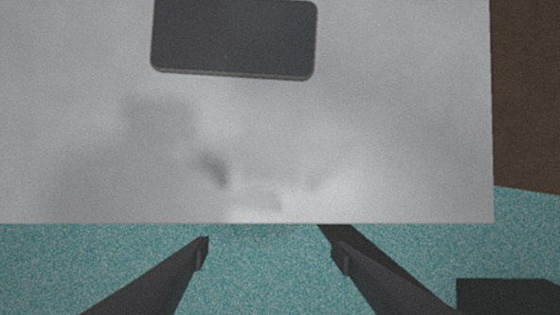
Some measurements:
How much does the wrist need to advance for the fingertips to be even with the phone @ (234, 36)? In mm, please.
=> 69 millimetres
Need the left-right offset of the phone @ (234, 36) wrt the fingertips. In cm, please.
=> left 3 centimetres
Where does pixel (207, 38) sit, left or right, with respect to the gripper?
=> left
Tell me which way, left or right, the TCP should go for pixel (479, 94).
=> right
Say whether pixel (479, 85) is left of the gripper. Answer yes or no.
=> no
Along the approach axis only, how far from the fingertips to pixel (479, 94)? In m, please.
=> 0.07 metres
